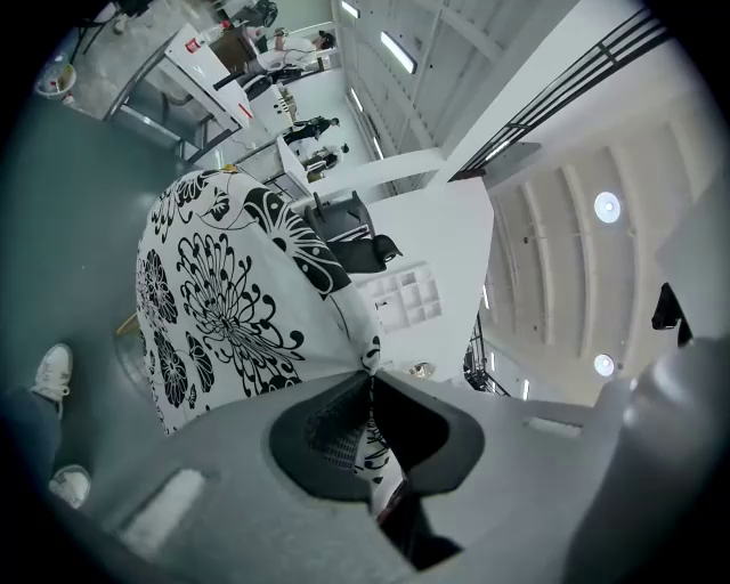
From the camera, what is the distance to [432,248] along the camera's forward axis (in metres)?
2.883

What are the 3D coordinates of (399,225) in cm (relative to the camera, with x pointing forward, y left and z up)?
(282.1, -57.0, 110.9)

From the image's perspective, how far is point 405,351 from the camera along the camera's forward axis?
310.5cm

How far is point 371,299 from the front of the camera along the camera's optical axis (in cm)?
290.5

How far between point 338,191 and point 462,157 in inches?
62.18

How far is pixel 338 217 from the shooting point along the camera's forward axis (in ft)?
5.044

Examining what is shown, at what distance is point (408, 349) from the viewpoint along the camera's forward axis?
10.184 feet

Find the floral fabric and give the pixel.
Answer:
(228, 297)

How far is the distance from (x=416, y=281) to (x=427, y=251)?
0.555 m

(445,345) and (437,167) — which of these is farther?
(445,345)

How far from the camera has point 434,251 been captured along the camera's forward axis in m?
2.890

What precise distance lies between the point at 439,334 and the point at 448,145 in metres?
3.229

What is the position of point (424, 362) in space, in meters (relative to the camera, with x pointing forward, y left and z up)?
(3.208, -1.169, -1.453)

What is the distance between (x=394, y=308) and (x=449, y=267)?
1273mm

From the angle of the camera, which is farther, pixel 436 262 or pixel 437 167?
pixel 436 262

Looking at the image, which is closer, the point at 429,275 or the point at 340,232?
the point at 340,232

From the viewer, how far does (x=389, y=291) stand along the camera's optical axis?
2.899 m

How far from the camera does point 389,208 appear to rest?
9.126ft
